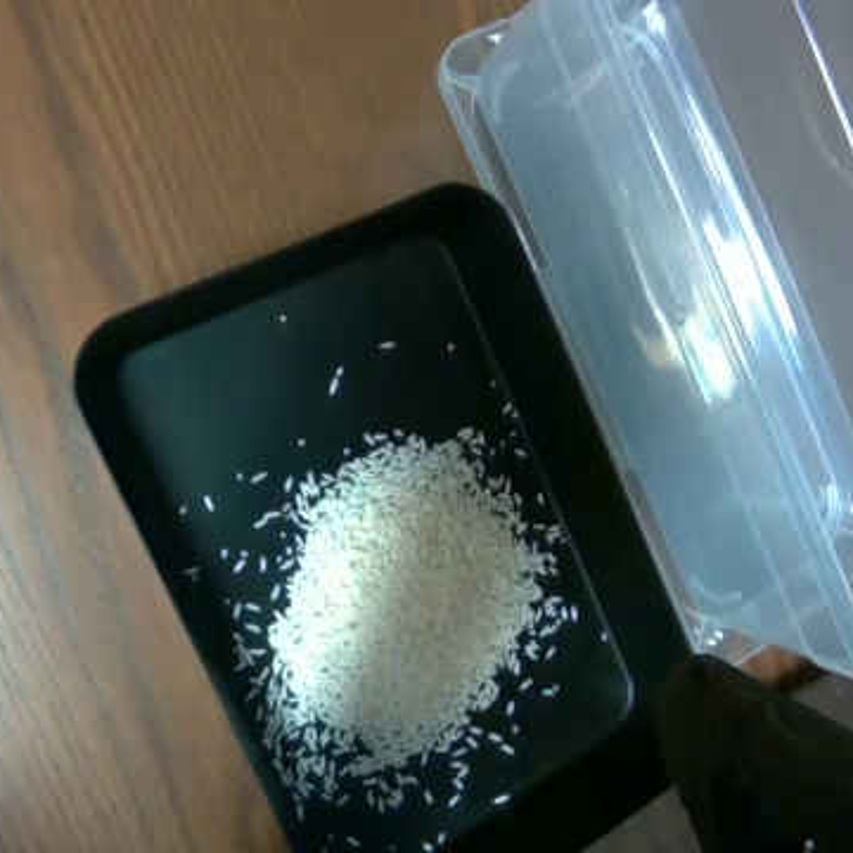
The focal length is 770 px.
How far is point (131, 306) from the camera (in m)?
0.31
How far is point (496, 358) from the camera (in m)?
0.34
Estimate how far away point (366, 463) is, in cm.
32.8
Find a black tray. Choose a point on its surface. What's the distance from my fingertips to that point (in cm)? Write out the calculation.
Where the fingertips would meet: at (304, 701), depth ≈ 9.5 cm
Black tray: at (202, 375), depth ≈ 31.1 cm
Forward = object depth - fingertip depth = 31.1 - 9.5 = 21.6 cm
Right of the fingertips ≈ -4.3 cm
Down from the fingertips ≈ -5.5 cm
Straight-line distance = sqrt(forward^2 + right^2 + down^2) = sqrt(21.6^2 + (-4.3)^2 + (-5.5)^2) = 22.7 cm
